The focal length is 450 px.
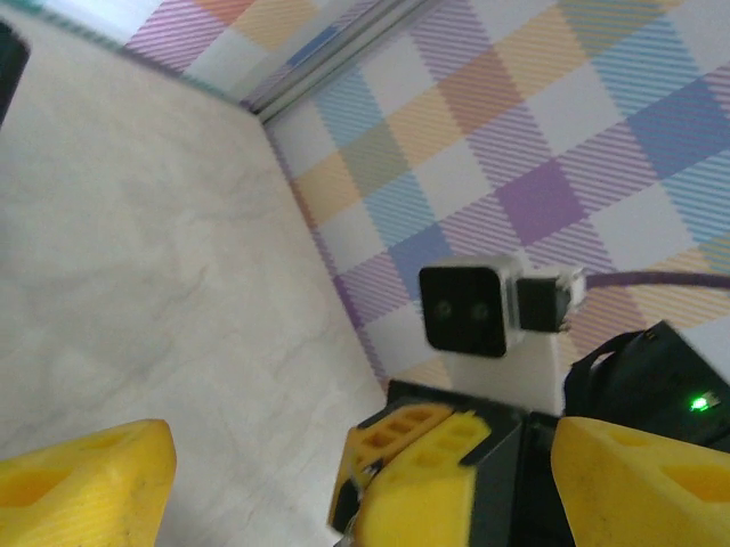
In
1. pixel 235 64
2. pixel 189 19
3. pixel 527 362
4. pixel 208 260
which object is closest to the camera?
pixel 527 362

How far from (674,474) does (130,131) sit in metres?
0.478

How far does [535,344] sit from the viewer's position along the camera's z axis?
0.192 m

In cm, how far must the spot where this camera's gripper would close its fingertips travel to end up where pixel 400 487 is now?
4.9

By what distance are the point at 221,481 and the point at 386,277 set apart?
406 millimetres

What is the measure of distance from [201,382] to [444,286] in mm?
248

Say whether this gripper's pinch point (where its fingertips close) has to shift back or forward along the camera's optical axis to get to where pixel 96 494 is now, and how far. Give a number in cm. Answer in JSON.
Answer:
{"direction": "back", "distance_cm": 2.5}

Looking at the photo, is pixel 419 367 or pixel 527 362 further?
pixel 419 367

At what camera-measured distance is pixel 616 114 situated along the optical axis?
1.816 feet

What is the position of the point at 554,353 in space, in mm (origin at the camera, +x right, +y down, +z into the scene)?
(85, 34, 192)

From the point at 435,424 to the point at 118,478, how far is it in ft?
0.390

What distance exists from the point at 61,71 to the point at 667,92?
2.127 ft

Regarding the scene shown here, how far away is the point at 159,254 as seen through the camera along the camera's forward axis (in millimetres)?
388

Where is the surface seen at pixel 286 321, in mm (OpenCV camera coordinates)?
(-81, 53, 506)

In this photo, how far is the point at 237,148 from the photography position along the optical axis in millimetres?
590

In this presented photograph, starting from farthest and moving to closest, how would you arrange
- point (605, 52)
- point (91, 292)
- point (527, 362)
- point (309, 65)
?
point (309, 65) > point (605, 52) > point (91, 292) > point (527, 362)

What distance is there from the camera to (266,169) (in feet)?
2.083

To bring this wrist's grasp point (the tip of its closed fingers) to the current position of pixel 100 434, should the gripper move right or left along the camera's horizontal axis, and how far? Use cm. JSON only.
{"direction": "left", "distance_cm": 4.9}

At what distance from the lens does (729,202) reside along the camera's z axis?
0.516 metres

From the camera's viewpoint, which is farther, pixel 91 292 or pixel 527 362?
pixel 91 292

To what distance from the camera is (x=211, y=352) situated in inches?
15.31

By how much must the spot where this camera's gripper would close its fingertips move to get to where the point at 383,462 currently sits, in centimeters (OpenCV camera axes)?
(0.7, 2.5, 5.2)

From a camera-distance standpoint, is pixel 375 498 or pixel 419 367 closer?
pixel 375 498

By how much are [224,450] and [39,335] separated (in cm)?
15.8

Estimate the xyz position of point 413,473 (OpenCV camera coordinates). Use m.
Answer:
(0.017, 0.061, 0.137)

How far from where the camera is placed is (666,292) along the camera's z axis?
0.546 metres

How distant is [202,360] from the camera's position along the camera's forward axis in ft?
1.233
